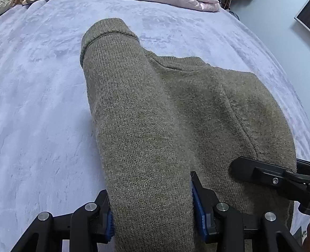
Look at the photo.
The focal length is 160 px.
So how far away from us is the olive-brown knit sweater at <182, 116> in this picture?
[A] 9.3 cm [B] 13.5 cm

B

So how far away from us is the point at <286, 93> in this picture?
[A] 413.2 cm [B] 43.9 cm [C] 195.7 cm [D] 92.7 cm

B

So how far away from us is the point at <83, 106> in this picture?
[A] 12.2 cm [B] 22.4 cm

B

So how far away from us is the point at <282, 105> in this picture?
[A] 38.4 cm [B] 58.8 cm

A

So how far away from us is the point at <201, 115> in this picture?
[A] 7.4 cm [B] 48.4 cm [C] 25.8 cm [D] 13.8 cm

D

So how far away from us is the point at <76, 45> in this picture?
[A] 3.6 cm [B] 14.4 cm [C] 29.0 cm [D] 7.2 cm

C

